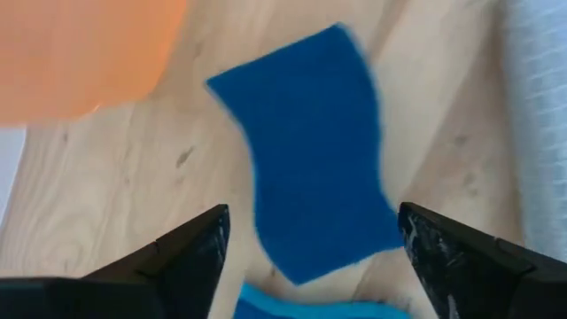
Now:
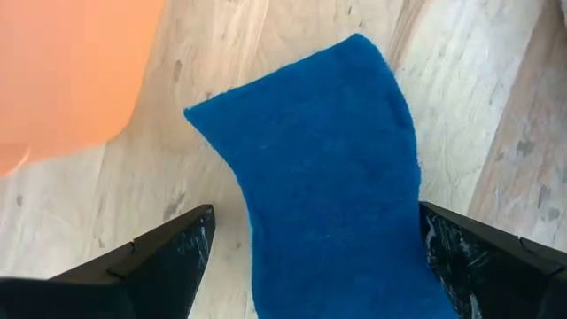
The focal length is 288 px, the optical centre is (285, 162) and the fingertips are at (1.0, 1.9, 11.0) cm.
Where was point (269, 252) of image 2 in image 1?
[266, 191]
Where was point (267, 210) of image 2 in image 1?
[265, 158]
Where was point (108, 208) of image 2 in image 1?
[134, 153]
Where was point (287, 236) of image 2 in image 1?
[281, 181]
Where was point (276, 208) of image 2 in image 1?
[272, 156]
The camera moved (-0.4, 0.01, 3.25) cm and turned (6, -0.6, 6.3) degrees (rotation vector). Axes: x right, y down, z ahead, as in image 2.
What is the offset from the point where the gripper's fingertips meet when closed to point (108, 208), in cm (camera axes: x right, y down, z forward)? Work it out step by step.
Same point in image 1: (134, 153)
Lens distortion: small
With the camera's turn undone = (134, 153) rotated by (-6, 0.6, -6.3) degrees = (139, 200)
Parallax in x = 139 - 108 = 31 px
Pixels from centre = 139 - 285 = -146 px
Depth = (focal length * move right - pixels from centre * move ahead) / parallax = (288 * (-0.4) - (-146) * 3.25) / 31 = (-115.2 - (-474.5)) / 31 = 359.3 / 31 = 11.6 cm
Right of the camera = (x - centre x) * depth / focal length = (108 - 285) * 11.6 / 288 = -7.1 cm
Down from the camera = (y - centre y) * depth / focal length = (208 - 162) * 11.6 / 288 = 1.9 cm
Offset = (right, down, depth) - fingertips = (-7.1, 1.9, 11.6) - (1.0, 1.9, 11.0) = (-8.1, 0.0, 0.6) cm
Would the fingertips close on that exact spot? no
